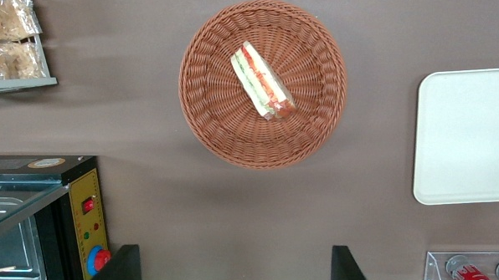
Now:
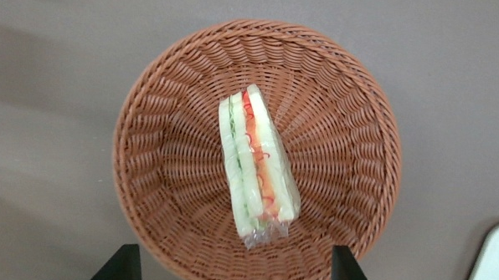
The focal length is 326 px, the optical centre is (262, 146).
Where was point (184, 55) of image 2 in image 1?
[203, 37]
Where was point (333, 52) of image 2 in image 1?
[283, 7]
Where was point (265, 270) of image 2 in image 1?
[288, 149]
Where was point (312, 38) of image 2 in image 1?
[269, 3]
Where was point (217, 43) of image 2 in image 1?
[218, 24]
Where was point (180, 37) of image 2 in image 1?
[195, 29]
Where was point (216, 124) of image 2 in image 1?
[232, 72]
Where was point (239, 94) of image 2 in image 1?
[239, 49]
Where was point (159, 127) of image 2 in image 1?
[201, 85]
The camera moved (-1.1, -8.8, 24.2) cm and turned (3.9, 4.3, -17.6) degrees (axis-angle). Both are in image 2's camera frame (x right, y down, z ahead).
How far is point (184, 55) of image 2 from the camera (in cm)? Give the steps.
Same point in image 1: (203, 37)
Lens distortion: small
Corrected for the turn = (203, 37) rotated by (-3.9, -4.3, 17.6) degrees = (212, 43)
Shift in x = 212 - 184 = 28 px
Pixels from centre = 212 - 262 = -50 px
Depth = (focal length * move right - pixels from centre * move ahead) / shift = (326 * (-1.1) - (-50) * 24.2) / 28 = (-358.6 - (-1210)) / 28 = 851.4 / 28 = 30.4 cm
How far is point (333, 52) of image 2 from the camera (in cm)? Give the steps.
Same point in image 1: (283, 7)
Lens distortion: small
Corrected for the turn = (283, 7) rotated by (-3.9, -4.3, 17.6) degrees = (295, 42)
Shift in x = 295 - 333 = -38 px
Pixels from centre = 295 - 262 = 33 px
Depth = (focal length * move right - pixels from centre * move ahead) / shift = (326 * (-1.1) - 33 * 24.2) / (-38) = (-358.6 - 798.6) / (-38) = -1157.2 / (-38) = 30.5 cm
